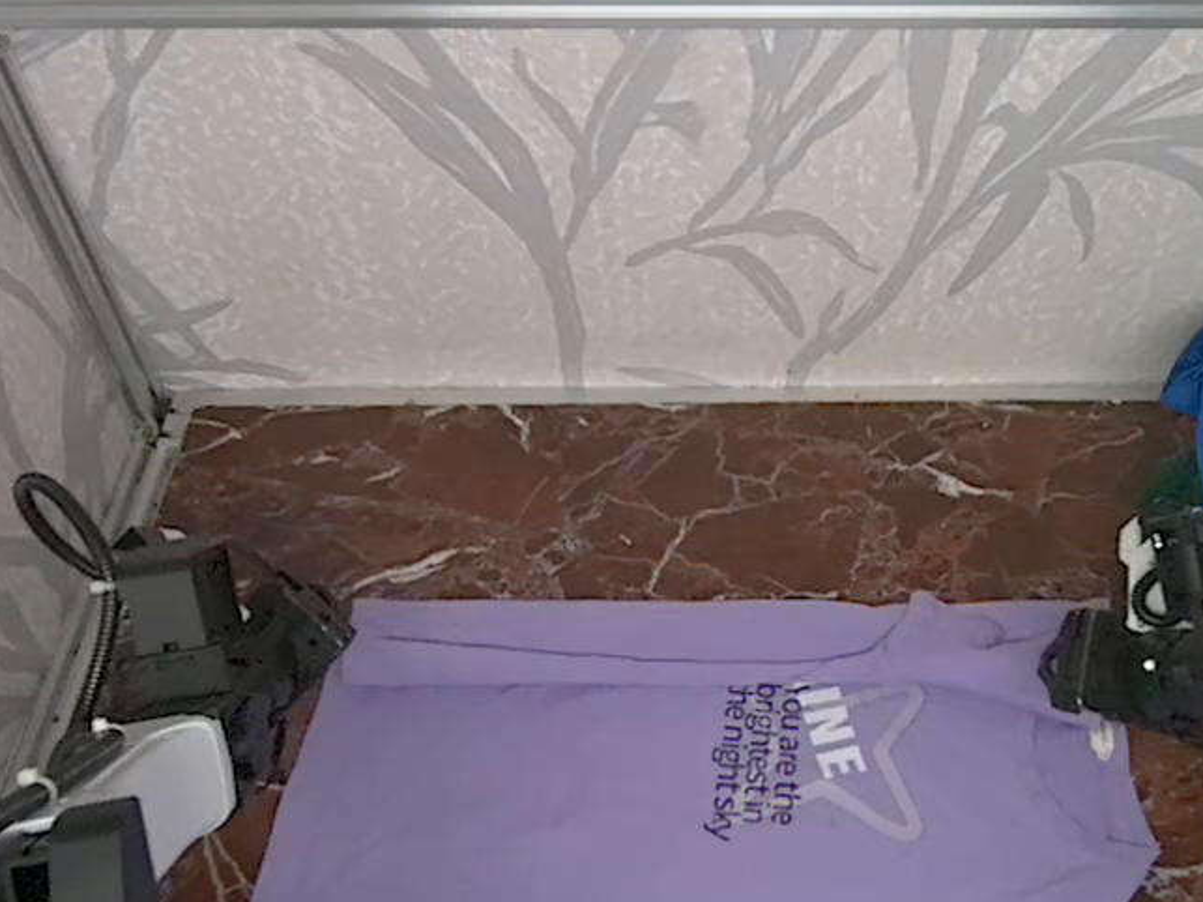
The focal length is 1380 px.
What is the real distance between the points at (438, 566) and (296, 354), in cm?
27.3
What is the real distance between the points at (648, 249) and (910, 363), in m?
0.27
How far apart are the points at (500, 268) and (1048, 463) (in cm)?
50.4
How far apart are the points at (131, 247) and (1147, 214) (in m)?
0.85
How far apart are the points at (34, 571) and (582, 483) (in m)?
0.45
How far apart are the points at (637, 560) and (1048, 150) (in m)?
0.47
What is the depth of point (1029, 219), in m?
1.15
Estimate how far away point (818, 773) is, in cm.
99.9
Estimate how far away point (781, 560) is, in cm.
114.4
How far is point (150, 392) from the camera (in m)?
1.26
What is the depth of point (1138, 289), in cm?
121.0
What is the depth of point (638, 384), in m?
1.28
